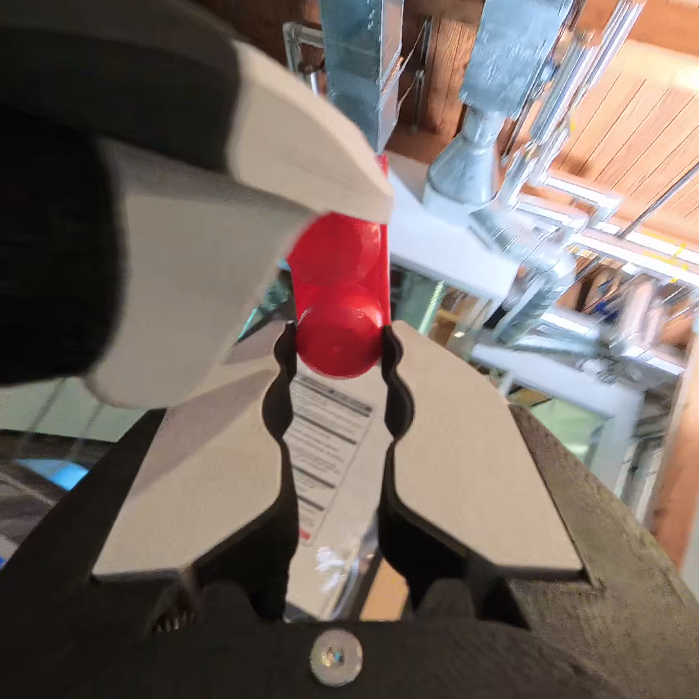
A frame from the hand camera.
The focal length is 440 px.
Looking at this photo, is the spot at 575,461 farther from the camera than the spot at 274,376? No
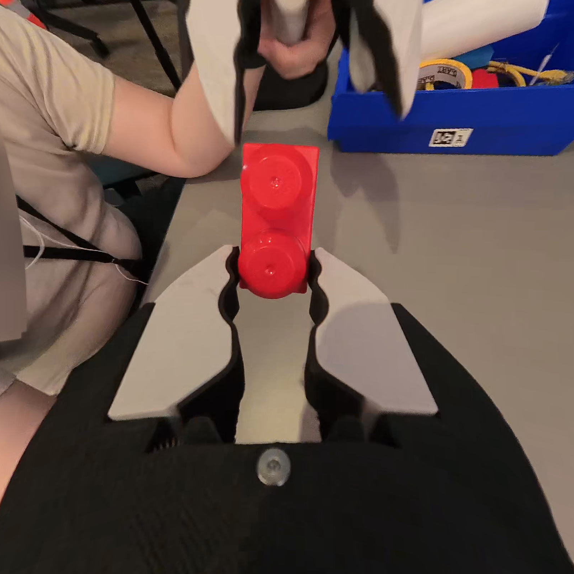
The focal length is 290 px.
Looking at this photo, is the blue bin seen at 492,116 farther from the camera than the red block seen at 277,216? Yes
